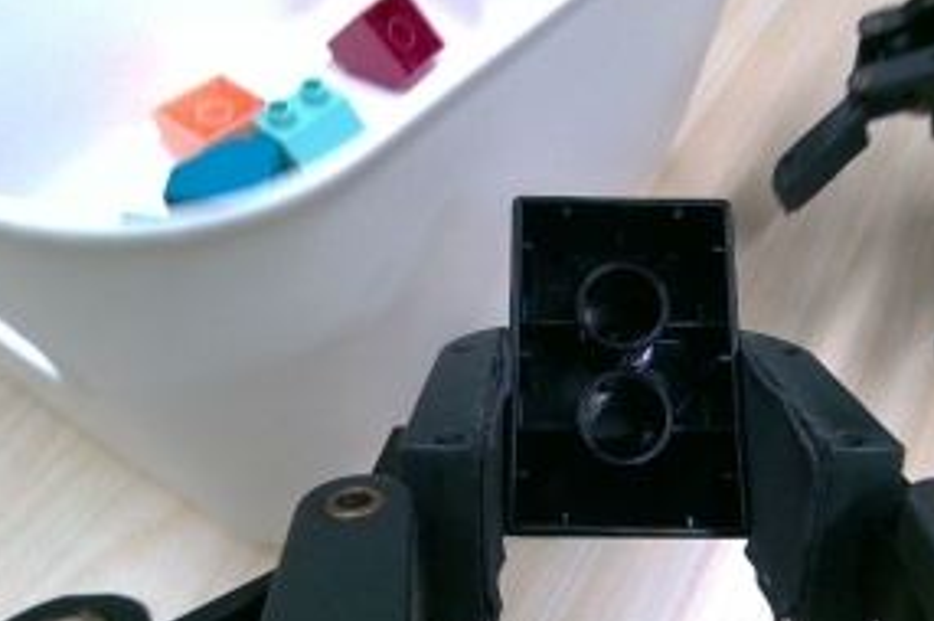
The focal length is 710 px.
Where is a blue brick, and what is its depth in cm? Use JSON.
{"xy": [308, 119], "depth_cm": 25.1}
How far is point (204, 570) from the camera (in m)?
0.201
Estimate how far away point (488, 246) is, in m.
0.153
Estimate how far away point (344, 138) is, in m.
0.262
